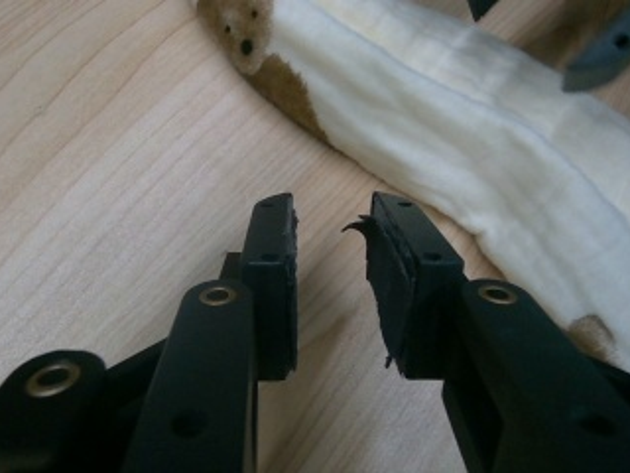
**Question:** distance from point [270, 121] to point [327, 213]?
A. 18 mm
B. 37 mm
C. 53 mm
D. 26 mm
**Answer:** B

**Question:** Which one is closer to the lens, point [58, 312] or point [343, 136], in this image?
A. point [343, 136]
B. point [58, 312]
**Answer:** B

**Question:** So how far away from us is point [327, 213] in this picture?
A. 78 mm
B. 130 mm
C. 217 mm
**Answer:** B

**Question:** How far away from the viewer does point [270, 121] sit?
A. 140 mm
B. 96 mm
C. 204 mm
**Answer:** A

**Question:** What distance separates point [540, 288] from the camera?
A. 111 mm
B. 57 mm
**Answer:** A

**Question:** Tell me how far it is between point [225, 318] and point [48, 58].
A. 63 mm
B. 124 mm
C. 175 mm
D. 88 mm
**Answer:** B

